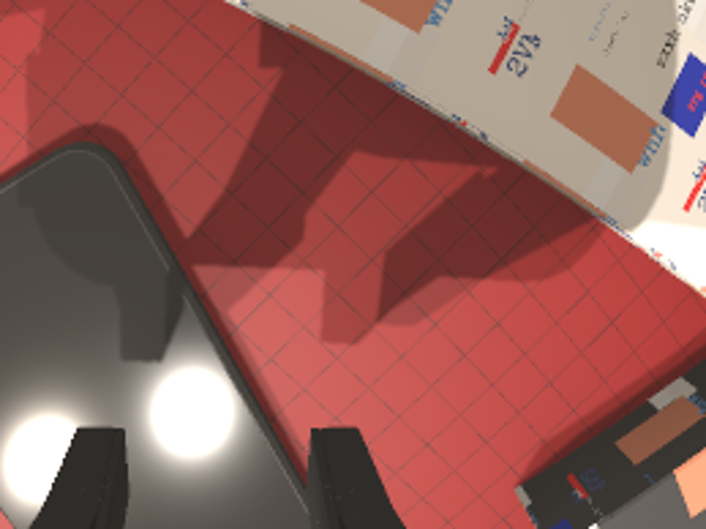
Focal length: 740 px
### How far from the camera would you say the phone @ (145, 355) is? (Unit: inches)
Its depth is about 7 in.

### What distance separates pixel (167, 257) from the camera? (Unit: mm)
166 mm.

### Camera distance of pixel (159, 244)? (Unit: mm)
It's about 165 mm away.

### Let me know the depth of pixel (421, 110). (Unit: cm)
17 cm, roughly.

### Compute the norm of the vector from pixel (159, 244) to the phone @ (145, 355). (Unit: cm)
Somewhere around 3 cm.

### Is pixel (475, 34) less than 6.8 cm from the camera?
no

